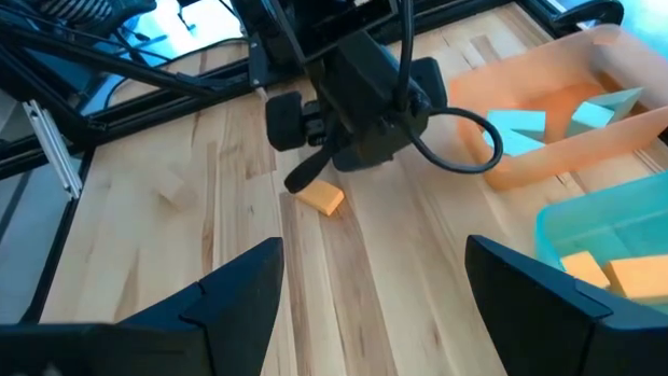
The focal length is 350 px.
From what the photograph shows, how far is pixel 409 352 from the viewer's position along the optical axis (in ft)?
0.988

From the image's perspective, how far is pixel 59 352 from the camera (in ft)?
0.120

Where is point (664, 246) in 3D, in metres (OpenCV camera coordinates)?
(0.287, 0.051, 0.291)

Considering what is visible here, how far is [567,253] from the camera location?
1.017 feet

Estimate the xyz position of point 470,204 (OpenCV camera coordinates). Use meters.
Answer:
(0.145, 0.017, 0.365)

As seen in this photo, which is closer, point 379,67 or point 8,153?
point 379,67

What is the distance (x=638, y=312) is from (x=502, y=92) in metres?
0.410

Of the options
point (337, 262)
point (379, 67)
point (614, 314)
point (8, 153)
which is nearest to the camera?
point (614, 314)

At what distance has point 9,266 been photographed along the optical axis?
49.7 cm

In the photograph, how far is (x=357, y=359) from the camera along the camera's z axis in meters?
0.309

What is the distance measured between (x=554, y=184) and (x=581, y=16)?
0.825 feet

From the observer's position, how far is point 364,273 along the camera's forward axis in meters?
0.353

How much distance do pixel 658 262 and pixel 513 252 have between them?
0.885 feet

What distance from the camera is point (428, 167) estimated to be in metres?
0.406

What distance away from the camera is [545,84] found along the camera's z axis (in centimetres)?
41.3

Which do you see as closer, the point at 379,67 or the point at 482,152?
the point at 379,67

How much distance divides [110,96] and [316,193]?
493 millimetres

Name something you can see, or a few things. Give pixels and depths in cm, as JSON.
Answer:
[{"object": "table", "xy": [371, 287], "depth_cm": 34.4}]
